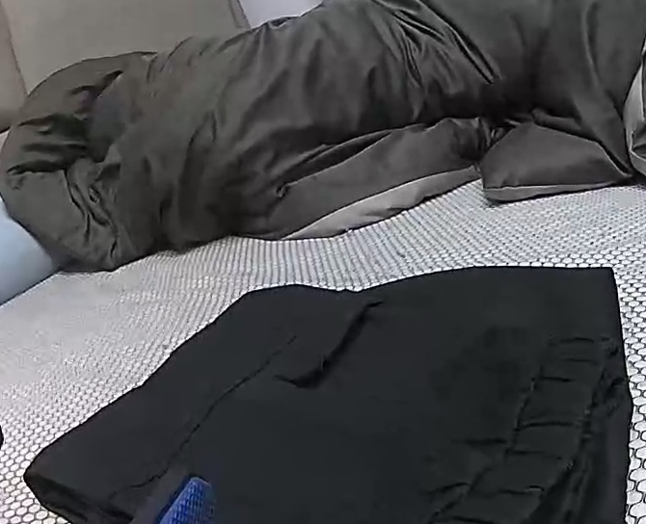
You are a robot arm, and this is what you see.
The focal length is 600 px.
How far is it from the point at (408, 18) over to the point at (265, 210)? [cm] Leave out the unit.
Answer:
35.0
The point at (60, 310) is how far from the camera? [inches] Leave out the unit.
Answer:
28.0
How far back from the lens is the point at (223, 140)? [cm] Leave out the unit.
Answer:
77.1
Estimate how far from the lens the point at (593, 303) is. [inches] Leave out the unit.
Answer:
14.7
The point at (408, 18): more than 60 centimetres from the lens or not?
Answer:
Yep.
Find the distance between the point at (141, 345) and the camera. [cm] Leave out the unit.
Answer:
55.5
